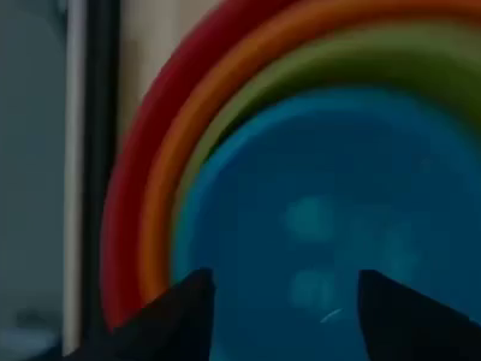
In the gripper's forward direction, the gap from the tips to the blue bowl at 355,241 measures 3.5 inches.
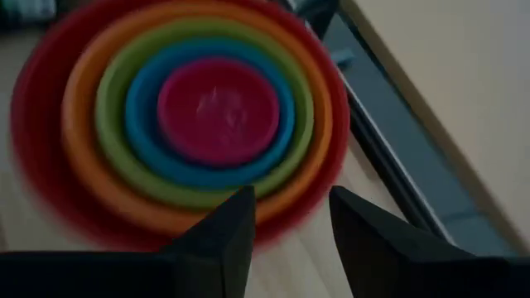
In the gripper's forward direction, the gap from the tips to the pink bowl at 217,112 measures 6.6 inches.
